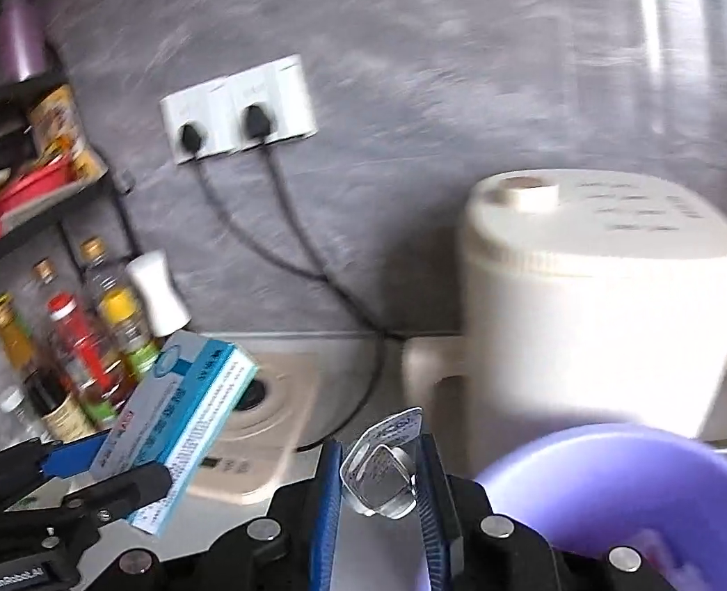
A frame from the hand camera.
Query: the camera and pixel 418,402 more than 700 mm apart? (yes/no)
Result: No.
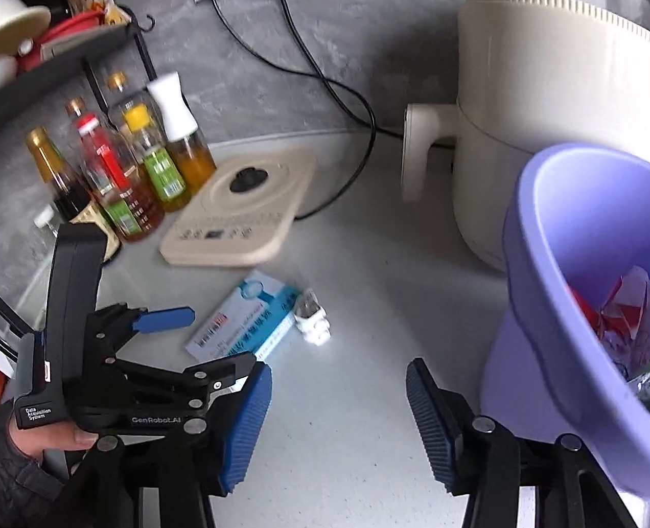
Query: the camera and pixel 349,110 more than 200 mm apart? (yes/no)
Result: Yes.
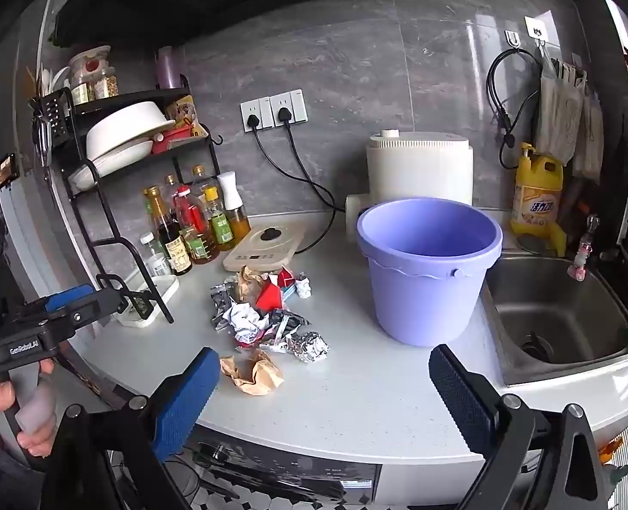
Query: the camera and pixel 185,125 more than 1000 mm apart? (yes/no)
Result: No.
